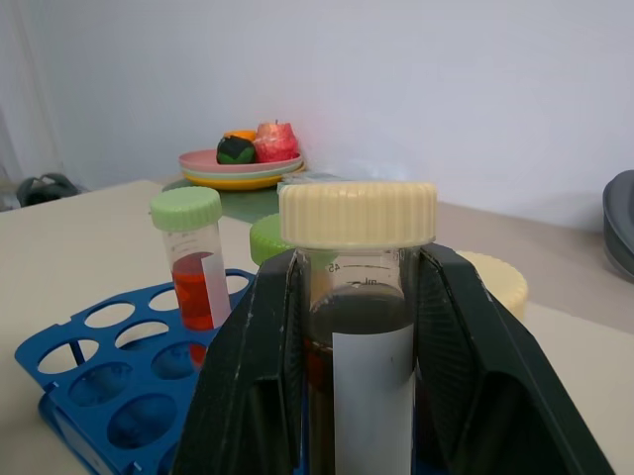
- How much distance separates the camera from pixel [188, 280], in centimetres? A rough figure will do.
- 21 centimetres.
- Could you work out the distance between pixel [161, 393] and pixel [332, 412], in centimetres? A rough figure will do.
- 11 centimetres.
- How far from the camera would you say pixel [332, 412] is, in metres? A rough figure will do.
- 0.08 metres.
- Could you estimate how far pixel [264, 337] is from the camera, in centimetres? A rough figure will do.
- 6 centimetres.
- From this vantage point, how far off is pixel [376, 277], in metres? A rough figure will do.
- 0.08 metres.
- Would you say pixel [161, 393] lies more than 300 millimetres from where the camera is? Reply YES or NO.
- NO.
